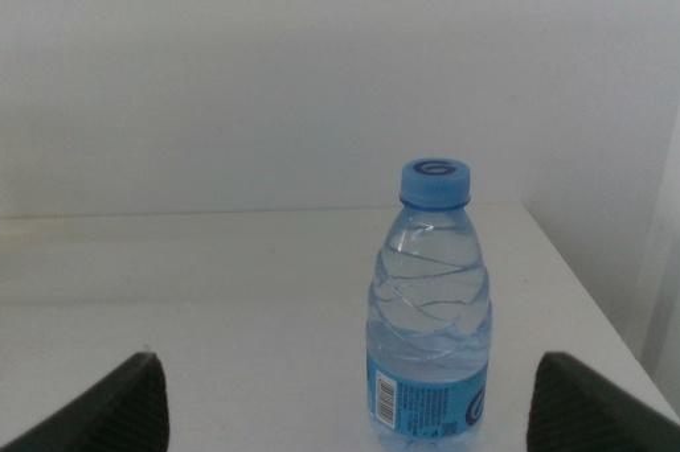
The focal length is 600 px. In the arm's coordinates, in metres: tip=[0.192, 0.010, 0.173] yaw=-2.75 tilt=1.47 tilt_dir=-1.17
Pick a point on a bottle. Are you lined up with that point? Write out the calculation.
Bottle: pixel (427, 296)
Going straight down, the gripper lands: below the picture
Gap right in the picture: about 0.043 m
Gap up in the picture: about 0.143 m
Picture right, in the arm's axes = (cos(yaw), sin(yaw)) = (cos(-2.75), sin(-2.75)) = (-0.924, -0.382)
Picture up, in the arm's axes = (-sin(yaw), cos(yaw)) = (0.382, -0.924)
Move = gap right * picture right + gap up * picture up = 0.043 * (-0.924, -0.382) + 0.143 * (0.382, -0.924) = (0.015, -0.149) m
New position = tip + move = (0.192, 0.010) + (0.015, -0.149) = (0.207, -0.139) m
Distance to move = sqrt(0.015^2 + (-0.149)^2) = 0.150 m
Lined up (within 0.02 m)? 0.150 >= 0.02, so no
